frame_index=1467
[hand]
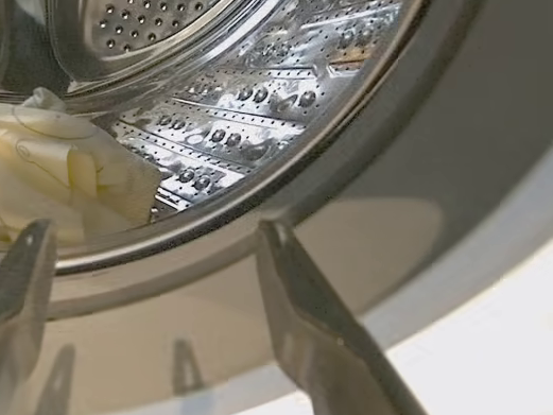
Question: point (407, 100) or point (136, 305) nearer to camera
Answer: point (407, 100)

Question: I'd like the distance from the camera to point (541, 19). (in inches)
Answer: 5.3 inches

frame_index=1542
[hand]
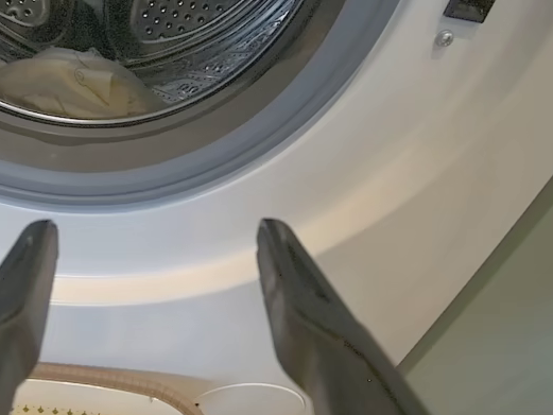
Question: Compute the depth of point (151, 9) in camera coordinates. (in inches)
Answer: 23.0 inches

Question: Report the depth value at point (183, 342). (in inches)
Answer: 16.4 inches

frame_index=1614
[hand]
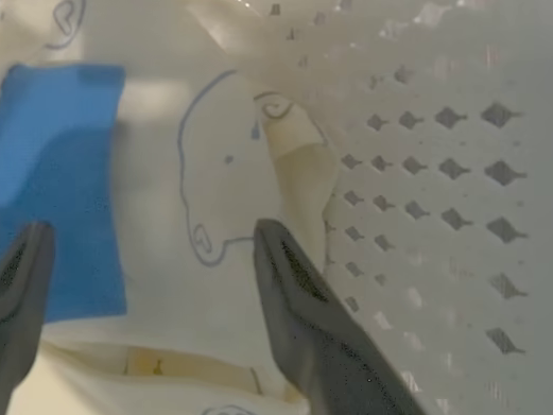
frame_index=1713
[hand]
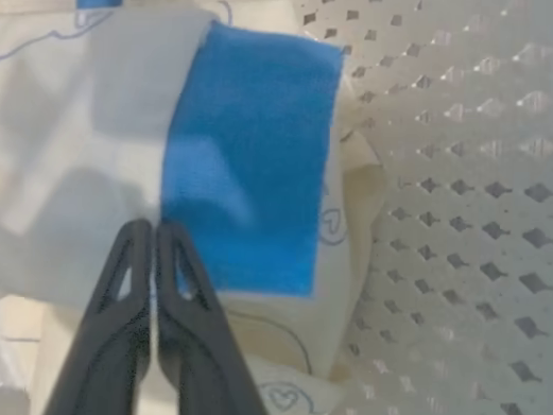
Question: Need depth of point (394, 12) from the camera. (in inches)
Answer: 6.5 inches

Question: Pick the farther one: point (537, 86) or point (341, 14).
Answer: point (341, 14)

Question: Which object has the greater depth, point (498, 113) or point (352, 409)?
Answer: point (352, 409)

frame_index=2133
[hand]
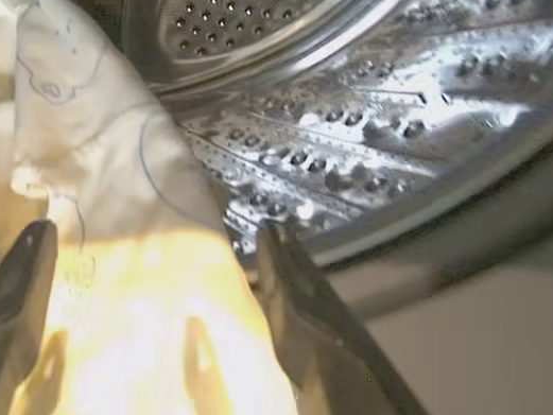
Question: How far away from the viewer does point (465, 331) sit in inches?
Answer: 6.5 inches

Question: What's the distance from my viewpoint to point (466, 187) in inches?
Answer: 7.3 inches

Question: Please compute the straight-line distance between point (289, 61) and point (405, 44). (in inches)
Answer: 3.7 inches

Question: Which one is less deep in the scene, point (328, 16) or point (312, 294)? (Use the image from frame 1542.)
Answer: point (312, 294)

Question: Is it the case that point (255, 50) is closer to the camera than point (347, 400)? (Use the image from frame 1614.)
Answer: no

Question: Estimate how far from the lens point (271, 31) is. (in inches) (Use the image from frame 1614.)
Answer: 6.3 inches

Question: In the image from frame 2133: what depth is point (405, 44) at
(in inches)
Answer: 14.8 inches

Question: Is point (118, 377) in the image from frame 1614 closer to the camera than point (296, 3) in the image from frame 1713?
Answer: yes

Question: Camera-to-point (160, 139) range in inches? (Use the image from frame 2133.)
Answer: 8.9 inches

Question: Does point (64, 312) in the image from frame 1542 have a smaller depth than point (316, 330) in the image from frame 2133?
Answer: no

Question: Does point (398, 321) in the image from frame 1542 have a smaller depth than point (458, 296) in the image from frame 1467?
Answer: no

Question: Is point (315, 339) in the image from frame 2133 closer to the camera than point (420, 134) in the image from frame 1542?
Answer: yes

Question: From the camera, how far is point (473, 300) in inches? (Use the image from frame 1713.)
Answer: 6.5 inches

